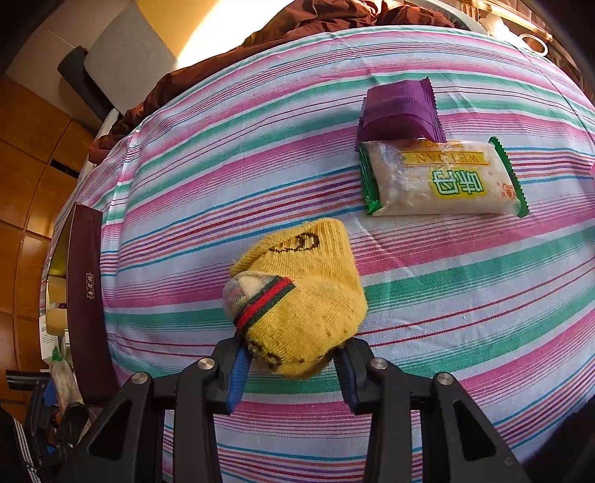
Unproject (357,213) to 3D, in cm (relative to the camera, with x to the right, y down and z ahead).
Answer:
(3.9, -2.8, 13.1)

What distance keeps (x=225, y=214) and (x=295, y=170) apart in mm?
60

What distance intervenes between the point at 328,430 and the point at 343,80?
0.891 feet

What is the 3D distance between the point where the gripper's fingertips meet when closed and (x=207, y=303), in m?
0.064

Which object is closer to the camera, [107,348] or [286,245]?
[286,245]

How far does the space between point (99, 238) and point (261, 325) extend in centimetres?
30.7

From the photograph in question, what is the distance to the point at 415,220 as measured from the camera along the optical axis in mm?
118

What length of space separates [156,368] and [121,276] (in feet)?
0.354

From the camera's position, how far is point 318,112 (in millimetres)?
159

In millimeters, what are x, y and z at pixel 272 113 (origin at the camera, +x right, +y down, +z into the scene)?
(-18, -131, 175)

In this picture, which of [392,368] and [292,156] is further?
[292,156]

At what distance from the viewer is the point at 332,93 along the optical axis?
0.160 metres

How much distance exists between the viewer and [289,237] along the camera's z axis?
10.6cm

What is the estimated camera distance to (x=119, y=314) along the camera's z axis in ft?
0.599

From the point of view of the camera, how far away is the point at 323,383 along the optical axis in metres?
0.112

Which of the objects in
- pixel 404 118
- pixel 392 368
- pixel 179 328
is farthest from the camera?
pixel 179 328

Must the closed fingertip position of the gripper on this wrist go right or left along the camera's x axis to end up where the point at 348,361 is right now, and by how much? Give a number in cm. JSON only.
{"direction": "right", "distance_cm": 2.1}

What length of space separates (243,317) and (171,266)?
0.115 meters

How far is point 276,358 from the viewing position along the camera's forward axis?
0.084 m

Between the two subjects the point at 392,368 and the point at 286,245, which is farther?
the point at 286,245

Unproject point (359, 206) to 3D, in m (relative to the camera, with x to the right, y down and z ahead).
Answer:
(0.041, -0.032, 0.131)

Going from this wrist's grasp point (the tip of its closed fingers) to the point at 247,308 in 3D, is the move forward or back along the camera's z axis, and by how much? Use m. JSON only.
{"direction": "back", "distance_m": 0.042}

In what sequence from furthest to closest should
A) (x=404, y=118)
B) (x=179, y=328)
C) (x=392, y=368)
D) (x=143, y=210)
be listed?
(x=143, y=210)
(x=179, y=328)
(x=404, y=118)
(x=392, y=368)

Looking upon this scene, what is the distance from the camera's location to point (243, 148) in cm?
17.4

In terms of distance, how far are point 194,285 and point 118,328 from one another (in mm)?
126

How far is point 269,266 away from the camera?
0.321ft

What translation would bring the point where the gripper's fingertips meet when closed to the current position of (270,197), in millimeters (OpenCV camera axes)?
(-16, -79, 24)
